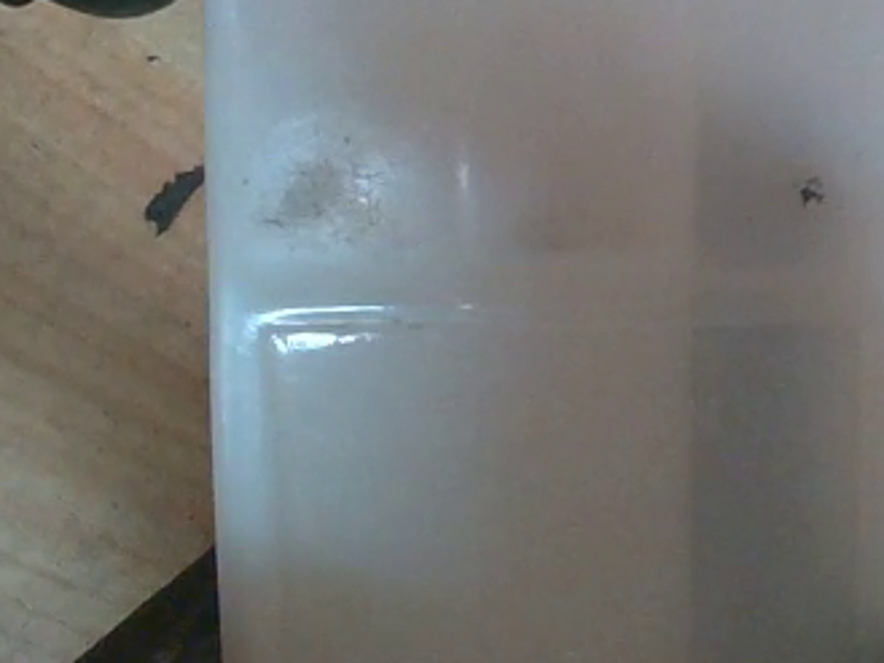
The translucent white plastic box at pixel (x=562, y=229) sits 0.042 m from the gripper's fingertips.
